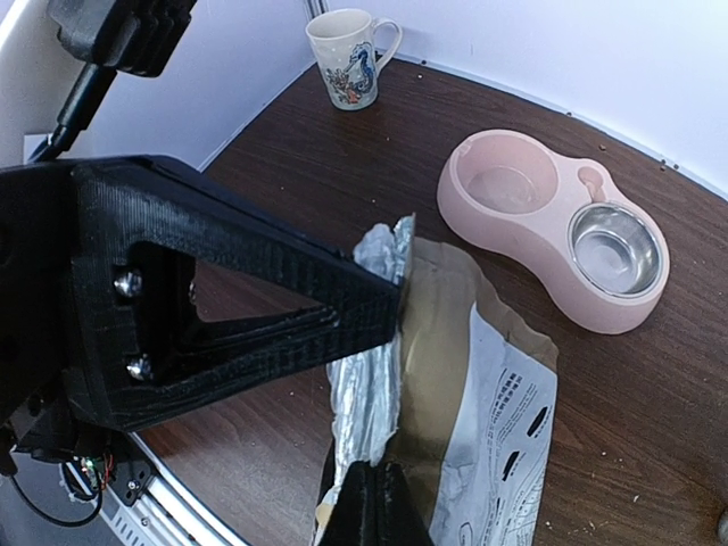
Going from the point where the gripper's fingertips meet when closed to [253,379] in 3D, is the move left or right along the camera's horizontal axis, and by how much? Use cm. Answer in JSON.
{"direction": "left", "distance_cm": 3.0}

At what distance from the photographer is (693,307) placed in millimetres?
358

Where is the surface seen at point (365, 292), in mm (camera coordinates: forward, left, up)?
(90, 1, -5)

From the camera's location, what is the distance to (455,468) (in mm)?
101

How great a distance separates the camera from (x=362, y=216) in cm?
47.4

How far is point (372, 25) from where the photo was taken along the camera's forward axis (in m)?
0.459

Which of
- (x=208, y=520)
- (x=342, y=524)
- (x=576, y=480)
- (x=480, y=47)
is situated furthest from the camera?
(x=480, y=47)

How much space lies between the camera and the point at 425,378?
3.83 inches

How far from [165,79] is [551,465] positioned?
69.1 centimetres

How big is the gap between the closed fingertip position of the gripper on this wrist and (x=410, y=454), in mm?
11

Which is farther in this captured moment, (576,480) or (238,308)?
(238,308)

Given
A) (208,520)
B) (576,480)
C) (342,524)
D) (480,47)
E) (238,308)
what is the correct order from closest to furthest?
(342,524)
(576,480)
(208,520)
(238,308)
(480,47)

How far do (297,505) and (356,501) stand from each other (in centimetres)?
33.1

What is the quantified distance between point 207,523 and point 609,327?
48.3cm

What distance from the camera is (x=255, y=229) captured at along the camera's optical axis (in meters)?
0.080

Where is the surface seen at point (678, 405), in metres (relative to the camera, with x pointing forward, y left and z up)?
(0.315, -0.343, -0.150)

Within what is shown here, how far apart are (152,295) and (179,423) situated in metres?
0.388

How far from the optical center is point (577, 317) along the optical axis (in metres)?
0.371

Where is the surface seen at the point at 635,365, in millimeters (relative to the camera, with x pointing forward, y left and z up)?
(346, -291, -104)

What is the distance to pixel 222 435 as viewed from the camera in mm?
375

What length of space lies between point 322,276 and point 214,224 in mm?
26

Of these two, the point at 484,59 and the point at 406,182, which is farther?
the point at 484,59

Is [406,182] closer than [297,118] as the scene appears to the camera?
Yes

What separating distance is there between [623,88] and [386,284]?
0.575 meters

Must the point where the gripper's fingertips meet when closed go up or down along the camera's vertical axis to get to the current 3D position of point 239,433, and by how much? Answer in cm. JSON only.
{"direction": "down", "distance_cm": 12.1}

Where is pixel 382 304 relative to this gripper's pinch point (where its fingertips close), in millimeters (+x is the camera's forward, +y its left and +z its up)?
(0, -1, 46)

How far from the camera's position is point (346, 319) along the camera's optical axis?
91 mm
